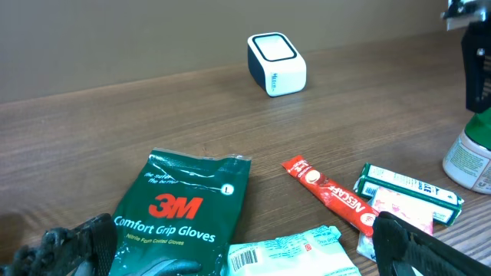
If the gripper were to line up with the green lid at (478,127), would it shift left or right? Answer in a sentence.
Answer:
Relative to the gripper, the green lid at (478,127) is on the right.
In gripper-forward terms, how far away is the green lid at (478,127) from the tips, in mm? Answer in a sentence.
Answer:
The forward offset of the green lid at (478,127) from the gripper's fingertips along the gripper's pointing direction is 179 mm.
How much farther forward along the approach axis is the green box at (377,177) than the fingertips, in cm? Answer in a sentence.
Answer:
Counting only the direction the gripper points, the green box at (377,177) is ahead of the jaw tips by 16.1 cm.
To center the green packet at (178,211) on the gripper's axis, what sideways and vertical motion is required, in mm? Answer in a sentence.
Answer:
The alignment correction needed for the green packet at (178,211) in the gripper's own frame is 71 mm left and 111 mm down.
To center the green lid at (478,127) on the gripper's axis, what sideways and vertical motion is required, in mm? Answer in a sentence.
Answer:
The alignment correction needed for the green lid at (478,127) in the end effector's frame is 255 mm right and 36 mm down.
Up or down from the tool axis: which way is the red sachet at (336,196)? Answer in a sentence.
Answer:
For pointing at the red sachet at (336,196), the required vertical shift in the gripper frame is down.
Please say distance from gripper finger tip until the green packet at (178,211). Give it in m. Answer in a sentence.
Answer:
The gap between the jaw tips and the green packet at (178,211) is about 0.184 m.
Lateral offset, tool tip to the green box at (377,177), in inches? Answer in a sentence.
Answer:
To line the gripper up with the green box at (377,177), it needs to move 5.8 in right.
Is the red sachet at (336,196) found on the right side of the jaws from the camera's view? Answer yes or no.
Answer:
Yes
